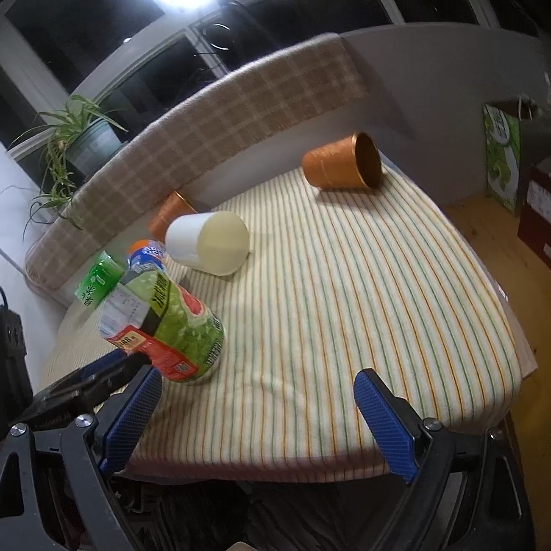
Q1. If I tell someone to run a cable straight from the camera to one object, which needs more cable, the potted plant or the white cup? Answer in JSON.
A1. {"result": "the potted plant"}

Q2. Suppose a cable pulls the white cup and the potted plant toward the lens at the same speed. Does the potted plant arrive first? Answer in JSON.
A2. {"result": "no"}

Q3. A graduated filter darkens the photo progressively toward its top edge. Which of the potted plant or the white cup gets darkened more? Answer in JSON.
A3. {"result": "the potted plant"}

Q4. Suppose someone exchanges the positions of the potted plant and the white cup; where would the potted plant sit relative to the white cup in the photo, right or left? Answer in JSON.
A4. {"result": "right"}

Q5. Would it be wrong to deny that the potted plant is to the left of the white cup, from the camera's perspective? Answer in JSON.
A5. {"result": "yes"}

